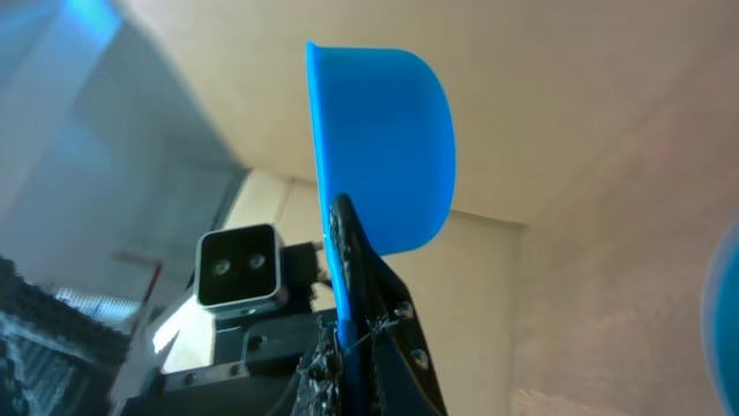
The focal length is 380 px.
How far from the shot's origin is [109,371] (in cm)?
14.4

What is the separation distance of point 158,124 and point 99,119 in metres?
0.463

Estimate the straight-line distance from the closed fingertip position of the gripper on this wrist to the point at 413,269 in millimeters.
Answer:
866

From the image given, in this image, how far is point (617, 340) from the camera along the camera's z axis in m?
0.468

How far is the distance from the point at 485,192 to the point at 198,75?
594mm

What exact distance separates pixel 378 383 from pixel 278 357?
0.302 ft

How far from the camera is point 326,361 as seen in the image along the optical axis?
0.070m

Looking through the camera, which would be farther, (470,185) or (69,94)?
(69,94)

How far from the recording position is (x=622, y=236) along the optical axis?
48.8cm

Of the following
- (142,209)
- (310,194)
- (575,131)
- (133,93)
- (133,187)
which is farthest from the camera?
(142,209)

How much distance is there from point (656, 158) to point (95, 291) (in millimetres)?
3279

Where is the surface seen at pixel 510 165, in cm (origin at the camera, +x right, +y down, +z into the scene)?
(25.9, -7.3, 67.1)

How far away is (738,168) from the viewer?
334 mm

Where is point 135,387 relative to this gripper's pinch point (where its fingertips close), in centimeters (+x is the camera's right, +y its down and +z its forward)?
(-9.5, 4.0, 5.8)

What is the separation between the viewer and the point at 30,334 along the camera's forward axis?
114mm

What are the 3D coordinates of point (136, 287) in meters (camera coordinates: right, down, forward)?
(-1.851, 0.649, 2.998)

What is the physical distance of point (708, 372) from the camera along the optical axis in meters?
0.332

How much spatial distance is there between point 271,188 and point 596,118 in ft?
2.712

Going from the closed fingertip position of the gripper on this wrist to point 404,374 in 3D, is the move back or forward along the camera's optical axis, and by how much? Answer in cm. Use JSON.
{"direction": "back", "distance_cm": 2.8}

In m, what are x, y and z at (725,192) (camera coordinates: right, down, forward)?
(0.331, -0.013, 0.342)

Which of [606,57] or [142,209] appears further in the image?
[142,209]

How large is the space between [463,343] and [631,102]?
0.613 meters

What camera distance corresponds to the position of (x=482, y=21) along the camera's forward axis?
426 mm

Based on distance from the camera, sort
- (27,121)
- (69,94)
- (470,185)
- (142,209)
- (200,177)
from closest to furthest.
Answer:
(470,185), (27,121), (69,94), (142,209), (200,177)

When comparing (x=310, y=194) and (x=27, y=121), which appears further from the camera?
(x=27, y=121)

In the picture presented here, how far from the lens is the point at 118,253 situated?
2778 millimetres

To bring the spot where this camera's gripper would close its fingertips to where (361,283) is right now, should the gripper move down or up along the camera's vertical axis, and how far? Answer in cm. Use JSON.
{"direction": "up", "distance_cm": 1.7}
